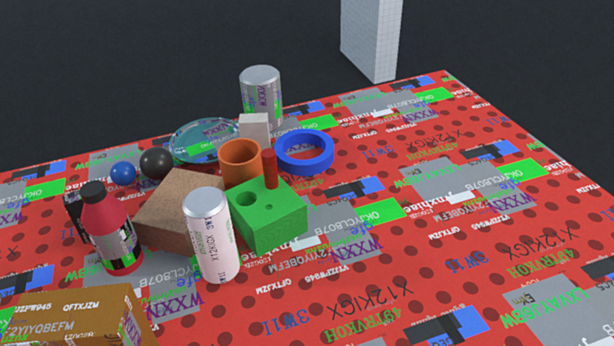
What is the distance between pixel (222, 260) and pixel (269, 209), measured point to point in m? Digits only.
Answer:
0.101
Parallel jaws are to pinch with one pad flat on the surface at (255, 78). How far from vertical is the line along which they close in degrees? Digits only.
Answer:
1
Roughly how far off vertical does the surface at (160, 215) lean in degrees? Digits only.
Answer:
90
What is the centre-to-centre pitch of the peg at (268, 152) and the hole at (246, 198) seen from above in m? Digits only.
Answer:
0.045
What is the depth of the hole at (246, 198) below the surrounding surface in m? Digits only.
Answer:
0.020
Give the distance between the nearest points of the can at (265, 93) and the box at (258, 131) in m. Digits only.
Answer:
0.039
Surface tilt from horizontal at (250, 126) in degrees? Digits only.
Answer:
89
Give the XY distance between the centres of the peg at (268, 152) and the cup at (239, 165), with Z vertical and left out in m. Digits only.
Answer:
0.094
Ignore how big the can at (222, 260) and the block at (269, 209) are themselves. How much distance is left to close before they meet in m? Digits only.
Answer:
0.025
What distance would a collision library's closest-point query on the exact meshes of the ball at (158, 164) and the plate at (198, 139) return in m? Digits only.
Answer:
0.011
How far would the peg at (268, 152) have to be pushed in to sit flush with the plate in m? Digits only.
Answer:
0.061
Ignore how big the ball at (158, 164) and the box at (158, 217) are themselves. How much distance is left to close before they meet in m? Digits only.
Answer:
0.029
